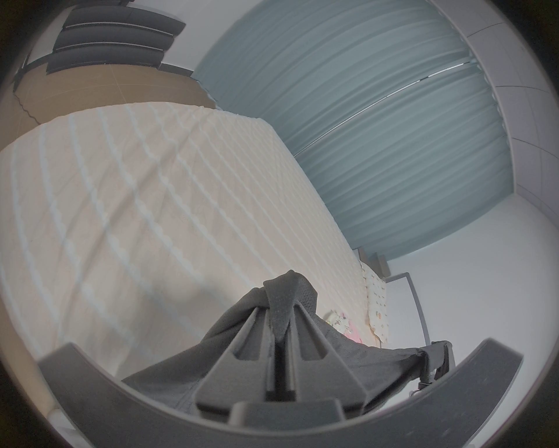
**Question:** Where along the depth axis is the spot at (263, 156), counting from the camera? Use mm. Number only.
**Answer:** 692

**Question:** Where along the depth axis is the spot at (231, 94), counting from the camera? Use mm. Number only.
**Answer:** 1260

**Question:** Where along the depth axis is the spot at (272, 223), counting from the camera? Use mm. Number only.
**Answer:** 510

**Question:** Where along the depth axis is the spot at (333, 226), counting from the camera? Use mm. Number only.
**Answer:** 1138

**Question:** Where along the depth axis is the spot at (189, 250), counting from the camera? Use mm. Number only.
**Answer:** 257

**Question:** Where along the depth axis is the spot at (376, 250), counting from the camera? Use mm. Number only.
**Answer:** 1678

